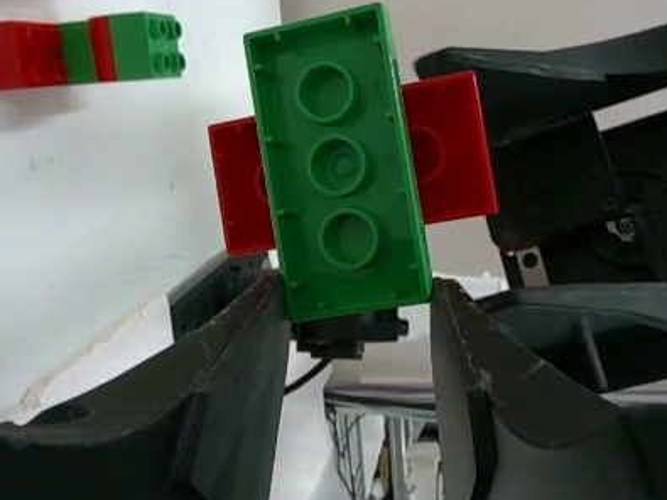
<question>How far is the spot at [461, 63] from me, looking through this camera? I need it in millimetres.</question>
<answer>Its depth is about 187 mm.</answer>
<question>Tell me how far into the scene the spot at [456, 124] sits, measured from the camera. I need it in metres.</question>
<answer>Roughly 0.150 m.</answer>
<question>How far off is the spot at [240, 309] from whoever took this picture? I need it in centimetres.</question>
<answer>Around 12.1 cm.</answer>
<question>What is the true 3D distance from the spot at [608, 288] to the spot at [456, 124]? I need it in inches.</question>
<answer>roughly 2.8 in</answer>
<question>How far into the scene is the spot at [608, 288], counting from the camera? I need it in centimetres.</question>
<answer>The depth is 18.0 cm.</answer>
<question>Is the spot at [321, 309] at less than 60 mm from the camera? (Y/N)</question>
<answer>N</answer>
